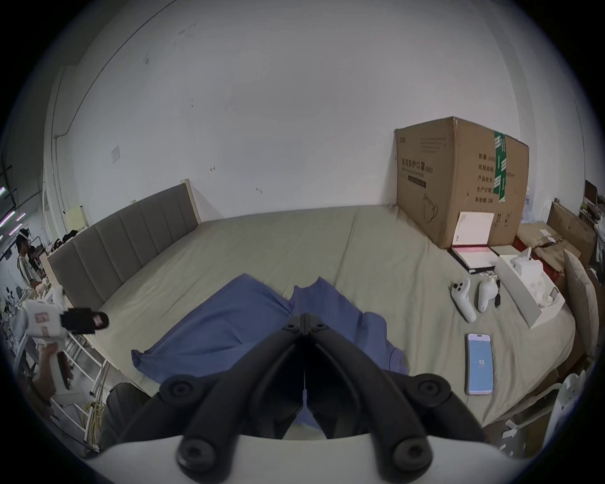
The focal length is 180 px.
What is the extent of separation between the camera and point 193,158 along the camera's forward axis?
109.5 centimetres

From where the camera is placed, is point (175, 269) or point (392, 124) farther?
point (392, 124)

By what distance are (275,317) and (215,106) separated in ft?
4.38

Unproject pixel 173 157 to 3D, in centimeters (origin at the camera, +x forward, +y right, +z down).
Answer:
(109.5, -103.8, -68.8)

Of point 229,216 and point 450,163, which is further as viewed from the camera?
point 229,216

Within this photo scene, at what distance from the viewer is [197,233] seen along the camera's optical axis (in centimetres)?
108.0

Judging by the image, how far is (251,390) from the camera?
0.05m

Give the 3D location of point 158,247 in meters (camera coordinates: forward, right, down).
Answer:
(0.878, -0.898, 0.032)

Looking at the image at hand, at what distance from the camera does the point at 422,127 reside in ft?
1.81

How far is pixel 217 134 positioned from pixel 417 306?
141.1 centimetres

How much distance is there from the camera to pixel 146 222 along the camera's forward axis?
79.3cm

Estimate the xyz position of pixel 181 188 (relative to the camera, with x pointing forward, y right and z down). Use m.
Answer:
(1.089, -0.897, -0.399)

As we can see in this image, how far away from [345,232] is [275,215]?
20.99 inches

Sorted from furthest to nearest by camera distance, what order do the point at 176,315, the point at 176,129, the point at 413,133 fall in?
the point at 176,129, the point at 413,133, the point at 176,315

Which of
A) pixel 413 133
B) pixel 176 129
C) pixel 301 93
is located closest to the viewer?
pixel 413 133

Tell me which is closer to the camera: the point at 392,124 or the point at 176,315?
the point at 176,315

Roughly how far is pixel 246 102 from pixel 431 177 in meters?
1.14

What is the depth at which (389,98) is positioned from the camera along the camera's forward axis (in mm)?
770

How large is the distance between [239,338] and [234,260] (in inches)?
14.99

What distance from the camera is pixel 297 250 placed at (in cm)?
68.5

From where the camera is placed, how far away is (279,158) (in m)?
1.05

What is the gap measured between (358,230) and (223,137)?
1.06 metres

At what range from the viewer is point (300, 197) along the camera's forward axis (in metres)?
1.16
